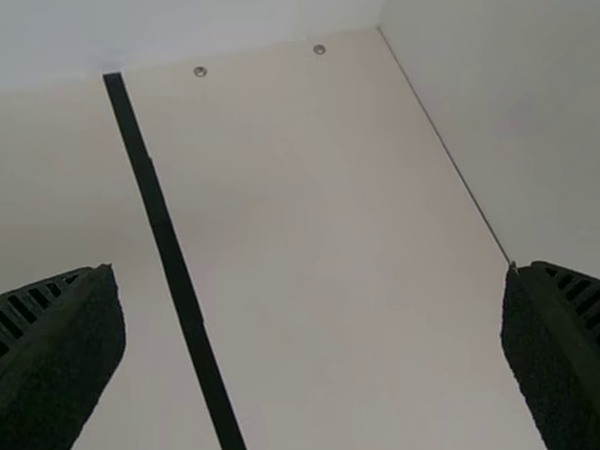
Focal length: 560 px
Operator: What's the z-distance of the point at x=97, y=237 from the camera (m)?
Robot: approx. 0.521 meters
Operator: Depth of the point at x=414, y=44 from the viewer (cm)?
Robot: approx. 62.1 centimeters
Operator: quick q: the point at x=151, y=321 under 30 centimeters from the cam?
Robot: nope
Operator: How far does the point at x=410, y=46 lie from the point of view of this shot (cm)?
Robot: approx. 62.8 centimeters
